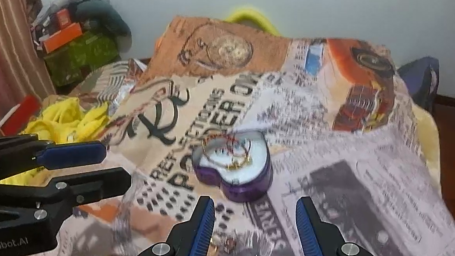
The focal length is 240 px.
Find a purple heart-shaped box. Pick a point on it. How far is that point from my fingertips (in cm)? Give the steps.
Where the fingertips would meet: at (254, 211), depth ≈ 12.9 cm
Purple heart-shaped box: at (250, 189), depth ≈ 26.3 cm
Ahead = object depth - fingertip depth = 26.3 - 12.9 = 13.4 cm
Right of the fingertips ≈ -0.4 cm
Down from the fingertips ≈ 1.3 cm
Total distance = √(ahead² + right² + down²) = √(13.4² + (-0.4)² + 1.3²) = 13.5 cm
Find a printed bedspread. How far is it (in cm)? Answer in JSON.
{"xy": [395, 182], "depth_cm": 26.5}
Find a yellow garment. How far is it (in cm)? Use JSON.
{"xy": [64, 120], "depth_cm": 55.9}
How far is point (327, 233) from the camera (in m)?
0.09
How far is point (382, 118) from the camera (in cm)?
40.9
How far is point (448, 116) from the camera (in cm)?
133.1
